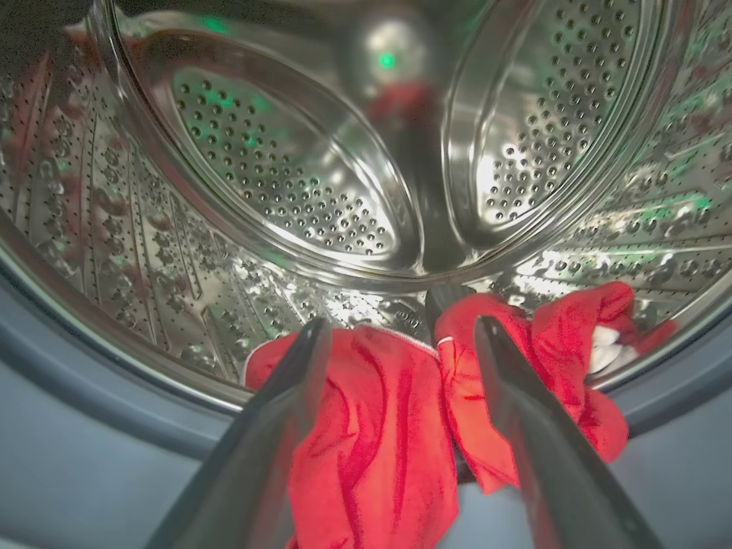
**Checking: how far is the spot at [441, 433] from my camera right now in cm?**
15.9cm.

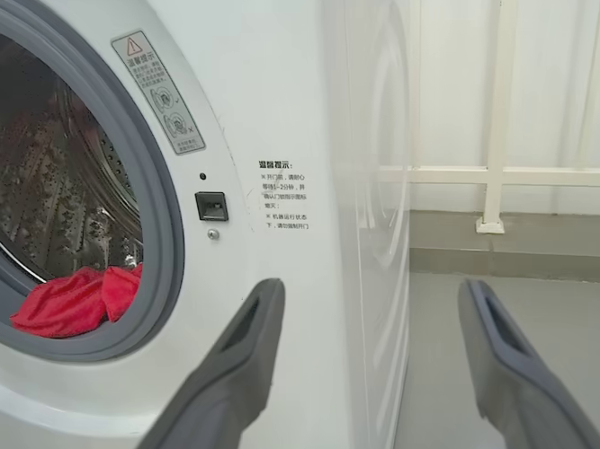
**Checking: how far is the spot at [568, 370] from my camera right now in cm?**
74.3cm.

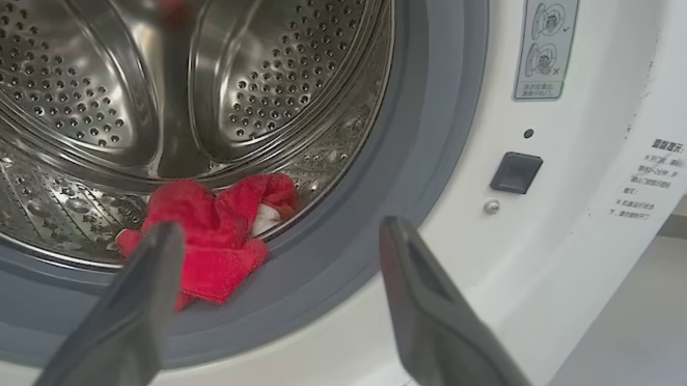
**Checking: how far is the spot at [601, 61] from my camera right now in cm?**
24.5cm.

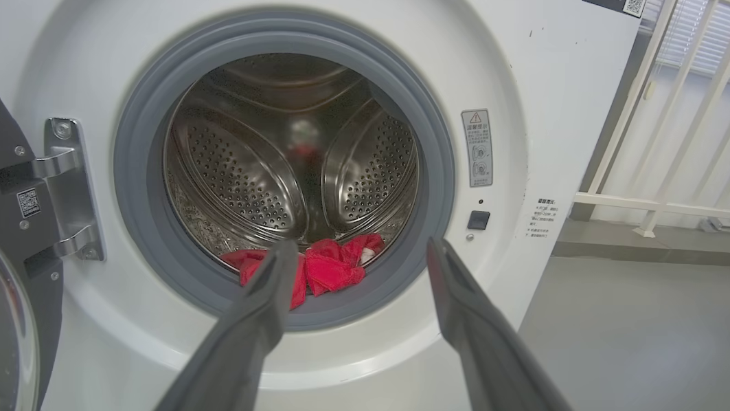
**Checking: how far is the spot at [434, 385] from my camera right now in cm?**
44.4cm.

